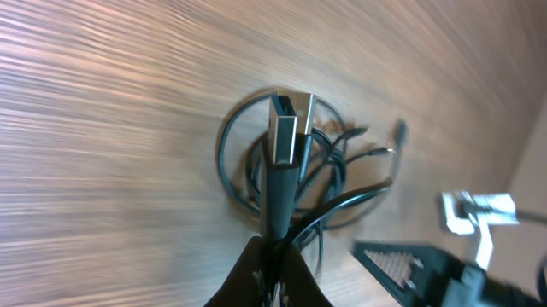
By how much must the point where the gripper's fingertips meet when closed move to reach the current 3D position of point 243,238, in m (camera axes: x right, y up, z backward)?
(-0.024, -0.034, -0.129)

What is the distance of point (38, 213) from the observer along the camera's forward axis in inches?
5.48

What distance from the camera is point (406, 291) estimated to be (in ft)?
0.82

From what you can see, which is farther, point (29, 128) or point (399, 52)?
point (399, 52)

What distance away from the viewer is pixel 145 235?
17.6 centimetres

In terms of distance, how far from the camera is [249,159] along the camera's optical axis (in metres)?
0.21

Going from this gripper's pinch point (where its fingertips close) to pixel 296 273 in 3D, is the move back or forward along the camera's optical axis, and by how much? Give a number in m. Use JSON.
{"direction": "back", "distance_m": 0.028}

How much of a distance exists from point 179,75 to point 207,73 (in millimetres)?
17

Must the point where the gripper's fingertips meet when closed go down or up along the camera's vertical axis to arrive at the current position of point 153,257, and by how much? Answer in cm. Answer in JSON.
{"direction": "down", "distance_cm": 3.5}

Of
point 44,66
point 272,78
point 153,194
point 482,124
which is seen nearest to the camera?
point 44,66

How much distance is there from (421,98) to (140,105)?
311 millimetres

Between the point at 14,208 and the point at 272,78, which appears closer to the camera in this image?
the point at 14,208

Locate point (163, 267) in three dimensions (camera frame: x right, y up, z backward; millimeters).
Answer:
(-76, -78, -189)

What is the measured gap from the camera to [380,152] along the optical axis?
0.31 m

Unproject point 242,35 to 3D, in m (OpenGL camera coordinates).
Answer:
(-0.020, 0.077, -0.178)

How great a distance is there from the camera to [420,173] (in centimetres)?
38.1

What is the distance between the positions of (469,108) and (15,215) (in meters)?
0.53

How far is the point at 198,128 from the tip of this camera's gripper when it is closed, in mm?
107

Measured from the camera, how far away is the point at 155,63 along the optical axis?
0.15 metres

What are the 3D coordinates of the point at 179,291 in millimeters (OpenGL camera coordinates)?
(-69, -101, -202)

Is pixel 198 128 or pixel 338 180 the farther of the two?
pixel 338 180

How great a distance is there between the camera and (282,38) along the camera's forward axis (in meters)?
0.20

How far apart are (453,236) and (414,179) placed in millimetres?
269

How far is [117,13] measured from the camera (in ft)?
0.45

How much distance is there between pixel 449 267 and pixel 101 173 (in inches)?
10.98

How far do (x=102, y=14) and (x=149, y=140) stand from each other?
0.221 feet

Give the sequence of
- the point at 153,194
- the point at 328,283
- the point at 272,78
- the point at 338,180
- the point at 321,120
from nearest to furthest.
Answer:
the point at 153,194, the point at 272,78, the point at 321,120, the point at 338,180, the point at 328,283
